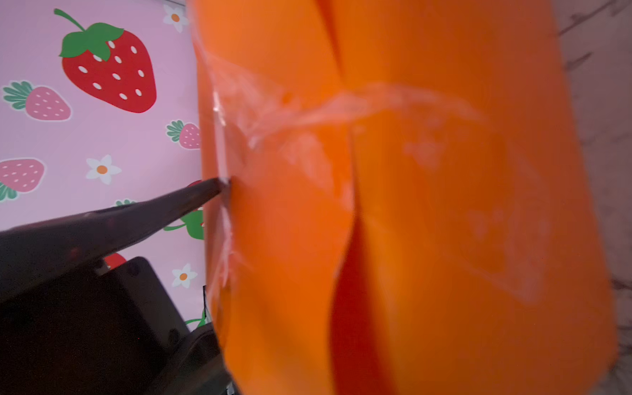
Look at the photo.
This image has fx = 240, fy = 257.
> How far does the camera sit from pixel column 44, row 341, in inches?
3.4 in
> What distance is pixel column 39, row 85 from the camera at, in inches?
19.3 in
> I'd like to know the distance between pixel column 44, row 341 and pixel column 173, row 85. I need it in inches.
26.8 in
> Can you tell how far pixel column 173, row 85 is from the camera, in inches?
24.4 in
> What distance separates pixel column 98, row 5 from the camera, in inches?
20.9 in
